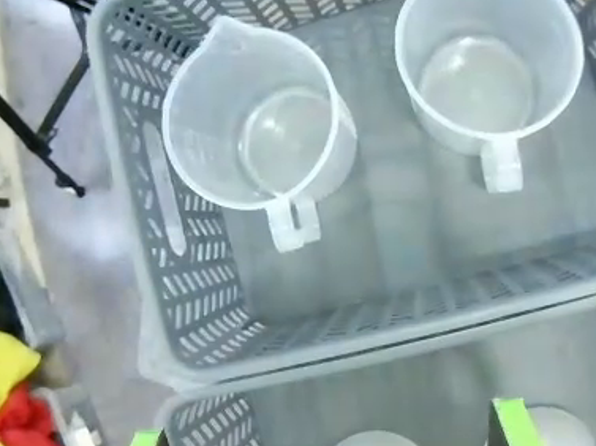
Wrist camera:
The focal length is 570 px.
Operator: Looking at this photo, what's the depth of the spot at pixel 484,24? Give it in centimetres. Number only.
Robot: 34.6
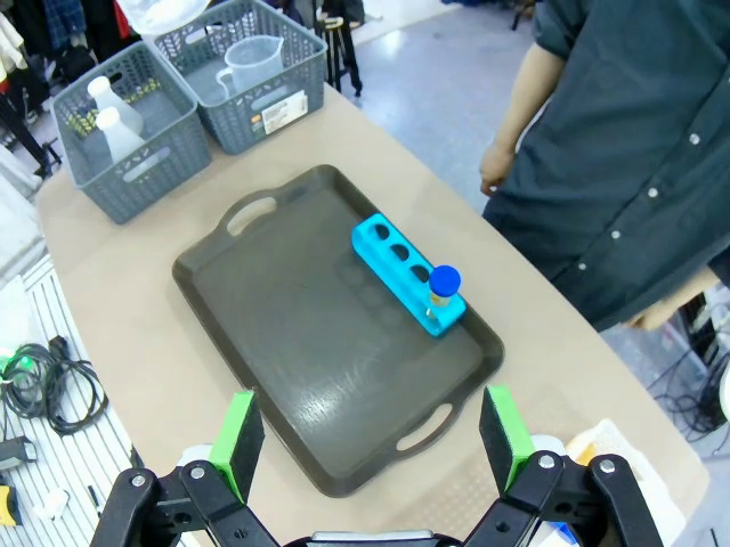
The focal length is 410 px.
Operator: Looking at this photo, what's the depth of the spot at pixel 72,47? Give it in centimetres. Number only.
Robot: 115.3
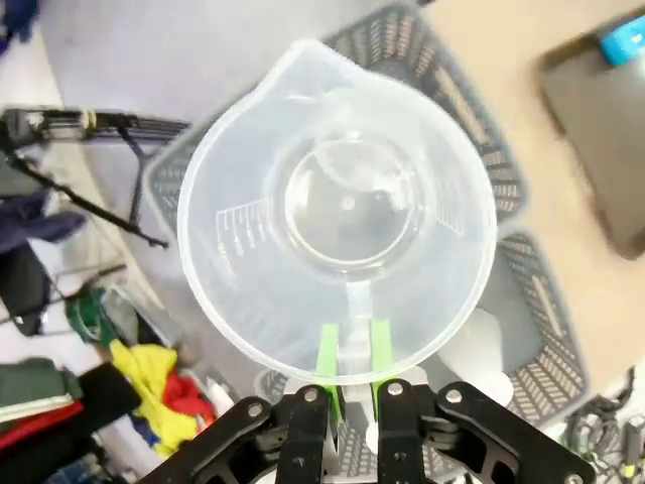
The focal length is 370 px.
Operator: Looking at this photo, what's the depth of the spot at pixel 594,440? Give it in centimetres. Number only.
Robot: 53.9
